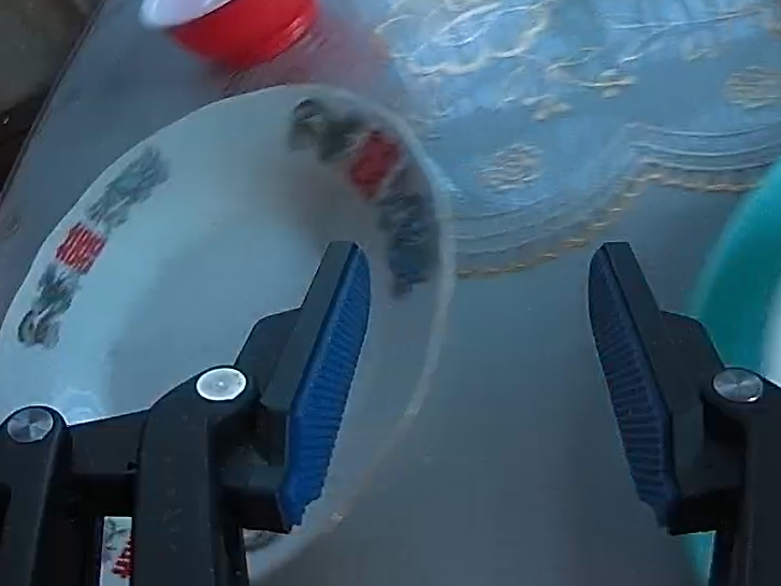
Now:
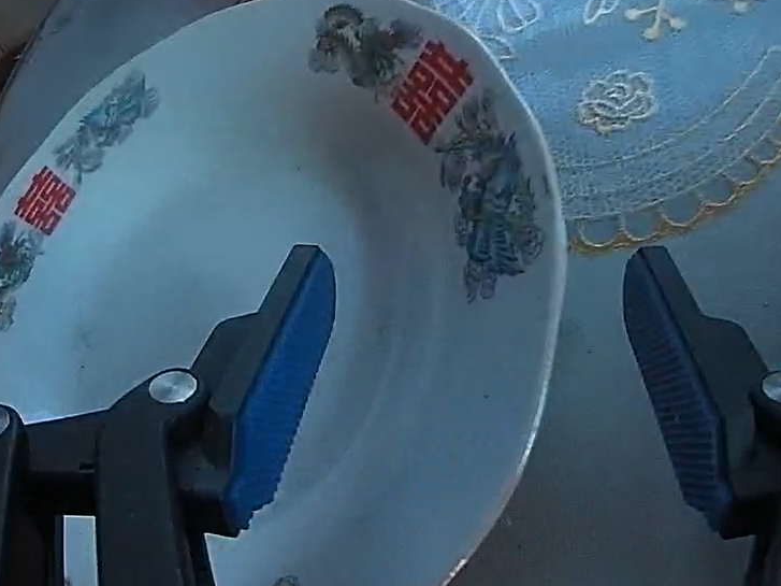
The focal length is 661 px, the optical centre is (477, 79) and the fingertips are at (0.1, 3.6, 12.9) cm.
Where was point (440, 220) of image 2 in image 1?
[379, 254]
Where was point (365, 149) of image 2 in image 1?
[326, 209]
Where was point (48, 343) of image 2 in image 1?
[86, 359]
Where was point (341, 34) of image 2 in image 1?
[308, 123]
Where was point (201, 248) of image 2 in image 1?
[203, 285]
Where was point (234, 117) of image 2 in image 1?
[228, 184]
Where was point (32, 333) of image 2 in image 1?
[73, 351]
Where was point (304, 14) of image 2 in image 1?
[281, 107]
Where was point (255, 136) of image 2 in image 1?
[243, 198]
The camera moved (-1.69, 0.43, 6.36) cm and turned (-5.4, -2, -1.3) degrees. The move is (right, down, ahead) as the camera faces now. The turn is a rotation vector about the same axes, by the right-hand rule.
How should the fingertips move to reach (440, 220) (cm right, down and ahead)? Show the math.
Same point in image 1: (379, 254)
Lens distortion: too large to triangulate
Estimated depth: about 13.4 cm
Right of the camera = (x - centre x) * depth / focal length = (440 - 477) * 13.4 / 661 = -0.8 cm
Down from the camera = (y - centre y) * depth / focal length = (220 - 79) * 13.4 / 661 = 2.9 cm
From the fingertips = (right, down, depth) - fingertips = (-0.8, 2.9, 13.4) - (0.1, 3.6, 12.9) = (-0.9, -0.7, 0.5) cm
Would closing now pinch that exact spot? maybe
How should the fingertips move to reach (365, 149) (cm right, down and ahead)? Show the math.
Same point in image 1: (326, 209)
Lens distortion: too large to triangulate
Estimated depth: about 15.7 cm
Right of the camera = (x - centre x) * depth / focal length = (365 - 477) * 15.7 / 661 = -2.7 cm
Down from the camera = (y - centre y) * depth / focal length = (149 - 79) * 15.7 / 661 = 1.7 cm
From the fingertips = (right, down, depth) - fingertips = (-2.7, 1.7, 15.7) - (0.1, 3.6, 12.9) = (-2.8, -1.9, 2.8) cm
Would closing now pinch that exact spot? no
